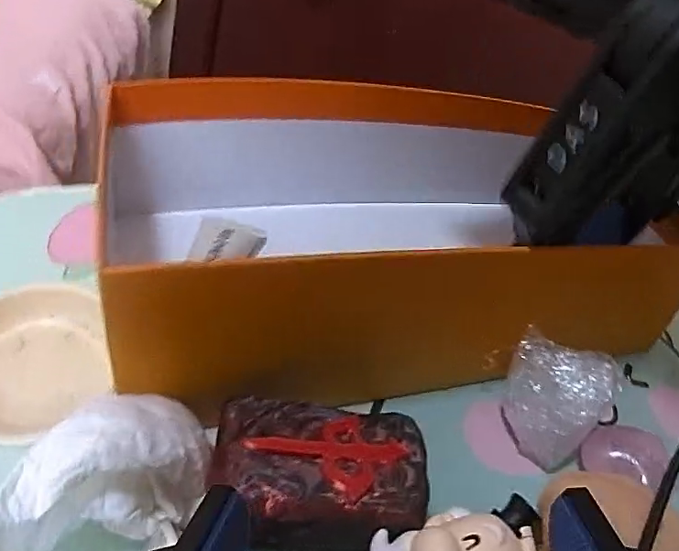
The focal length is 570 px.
Is the spot at (232, 44) more remote from the camera than the spot at (136, 455)? (Y/N)

Y

How far away from the viewer does the orange box seen at (399, 308) sit in cm?

15.8 centimetres

Point to a dark red block, then give the depth in cm.

(322, 478), 13.4 centimetres

